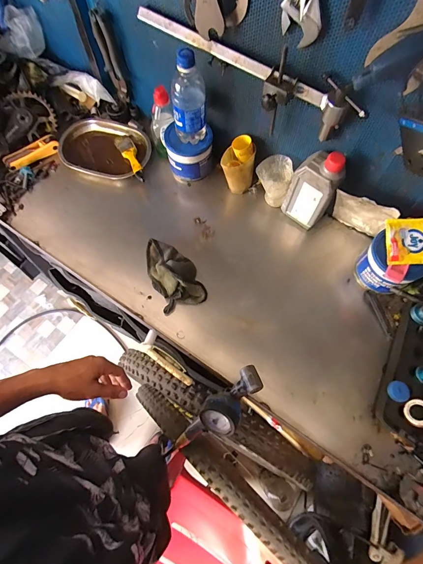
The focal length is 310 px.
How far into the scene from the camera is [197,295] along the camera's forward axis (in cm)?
59.7

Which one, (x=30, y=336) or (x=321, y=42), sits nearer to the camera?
(x=321, y=42)

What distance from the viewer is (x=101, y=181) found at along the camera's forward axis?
0.741 m

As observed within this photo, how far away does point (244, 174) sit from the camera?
656 millimetres

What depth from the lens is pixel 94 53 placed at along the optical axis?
70.1 cm

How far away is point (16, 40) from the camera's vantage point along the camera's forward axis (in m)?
0.784

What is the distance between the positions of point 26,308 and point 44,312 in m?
0.082

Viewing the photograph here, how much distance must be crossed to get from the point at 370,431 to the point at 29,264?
1320 millimetres

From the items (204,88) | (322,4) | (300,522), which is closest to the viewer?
(322,4)

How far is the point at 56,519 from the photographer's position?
0.275m

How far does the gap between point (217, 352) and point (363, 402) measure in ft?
0.870

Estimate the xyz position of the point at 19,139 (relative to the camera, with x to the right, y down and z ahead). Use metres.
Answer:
(-0.468, -0.348, 0.753)

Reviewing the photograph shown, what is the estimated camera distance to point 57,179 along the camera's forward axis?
2.437 feet

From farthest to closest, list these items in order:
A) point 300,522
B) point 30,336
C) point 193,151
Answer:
point 30,336, point 300,522, point 193,151

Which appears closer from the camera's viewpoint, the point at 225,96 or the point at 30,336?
the point at 225,96

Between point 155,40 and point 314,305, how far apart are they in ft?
1.932

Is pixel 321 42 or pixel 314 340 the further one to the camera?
pixel 314 340

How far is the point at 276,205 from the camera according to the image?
27.05 inches

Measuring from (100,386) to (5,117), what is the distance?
0.669 m

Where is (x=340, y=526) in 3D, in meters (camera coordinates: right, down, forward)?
(0.392, 0.744, 0.941)

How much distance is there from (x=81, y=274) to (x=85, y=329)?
894mm

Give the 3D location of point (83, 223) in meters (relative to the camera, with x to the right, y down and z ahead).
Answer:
(-0.292, -0.133, 0.705)

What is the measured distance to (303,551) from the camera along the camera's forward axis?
24.09 inches
